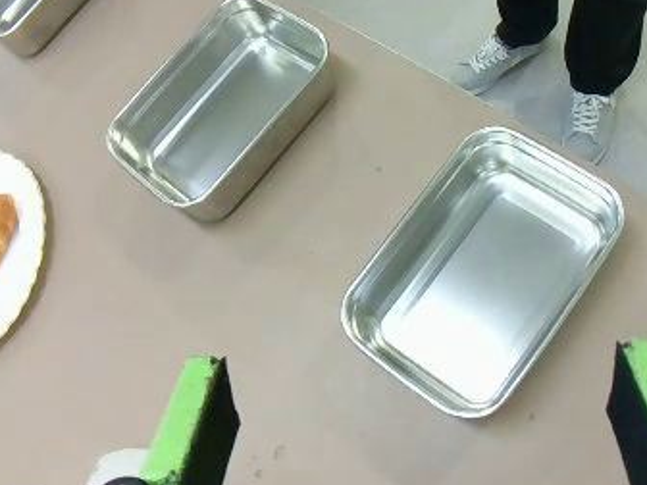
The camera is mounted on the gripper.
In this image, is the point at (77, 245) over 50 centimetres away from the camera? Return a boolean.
true
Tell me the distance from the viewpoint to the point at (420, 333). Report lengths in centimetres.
It's roughly 49.9 centimetres from the lens.
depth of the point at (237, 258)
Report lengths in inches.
It's 22.0 inches away.
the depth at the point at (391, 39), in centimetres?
About 169.8 centimetres from the camera.
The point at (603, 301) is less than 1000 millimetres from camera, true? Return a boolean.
true
